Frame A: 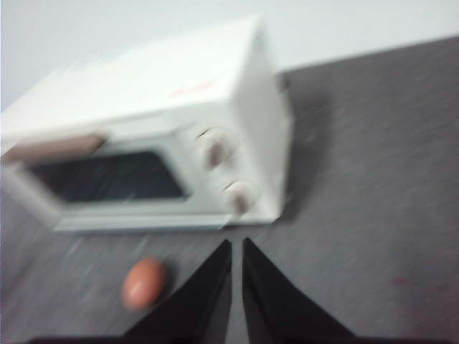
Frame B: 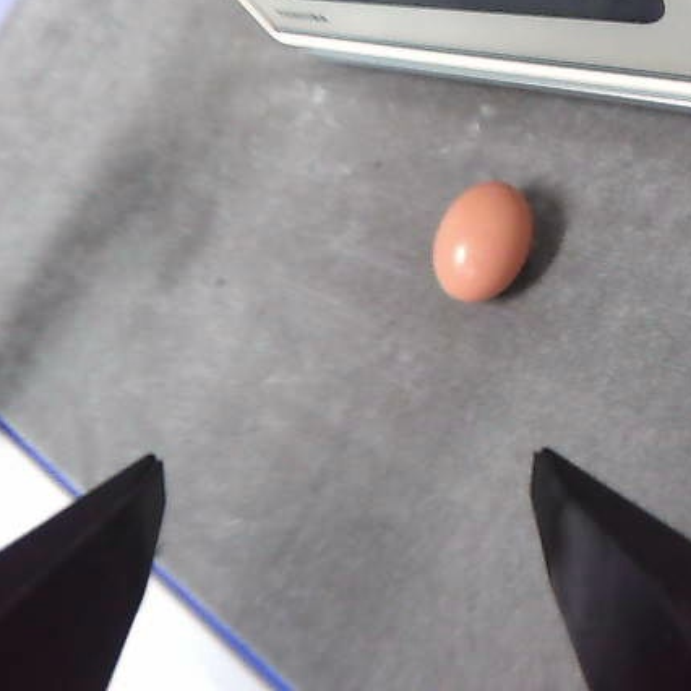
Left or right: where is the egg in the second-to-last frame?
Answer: left
